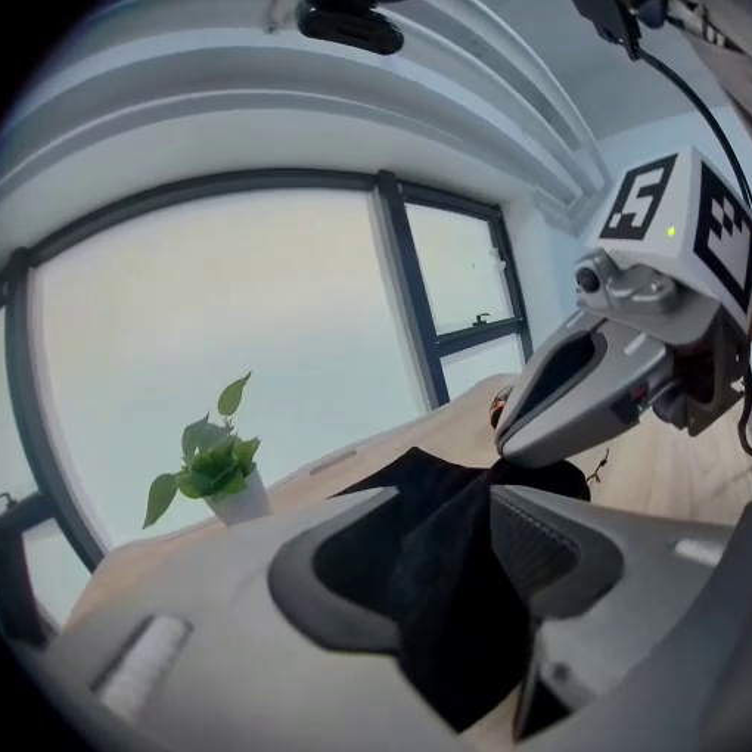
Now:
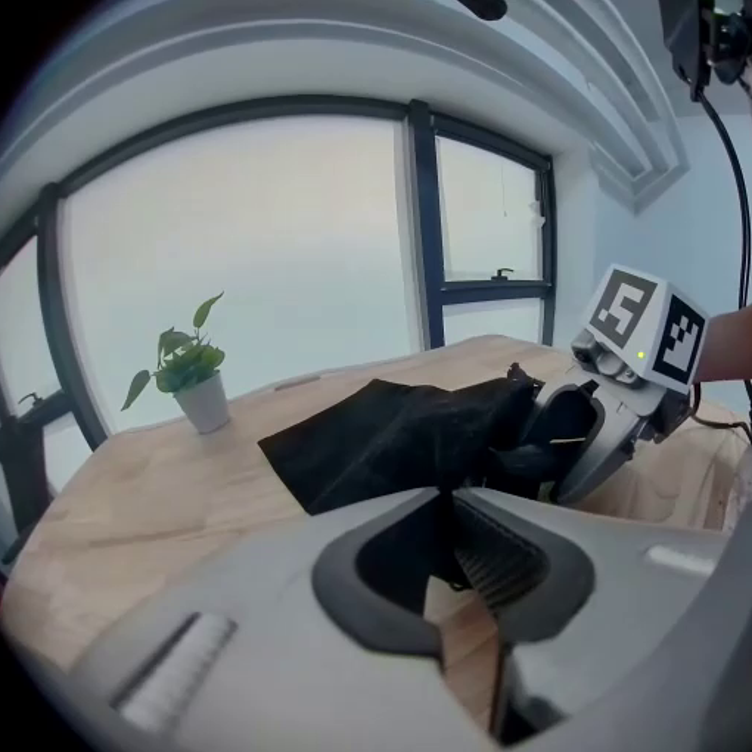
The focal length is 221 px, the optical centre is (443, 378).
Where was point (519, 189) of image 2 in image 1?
[479, 240]
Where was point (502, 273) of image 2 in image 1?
[480, 318]
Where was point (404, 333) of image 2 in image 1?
[408, 398]
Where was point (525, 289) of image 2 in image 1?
[503, 328]
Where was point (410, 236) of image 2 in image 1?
[398, 299]
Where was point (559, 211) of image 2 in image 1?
[515, 253]
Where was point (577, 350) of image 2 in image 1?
moved
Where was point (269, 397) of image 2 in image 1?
[308, 482]
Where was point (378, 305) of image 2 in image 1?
[379, 369]
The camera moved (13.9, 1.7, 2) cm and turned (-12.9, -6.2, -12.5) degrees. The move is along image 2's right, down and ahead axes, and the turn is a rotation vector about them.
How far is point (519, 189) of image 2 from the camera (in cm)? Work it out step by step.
Match in image 1: (479, 240)
Lens distortion: too large to triangulate
Depth by eye: about 100.6 cm
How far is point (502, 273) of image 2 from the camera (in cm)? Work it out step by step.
Match in image 1: (480, 318)
Lens distortion: too large to triangulate
Depth by eye: about 113.9 cm
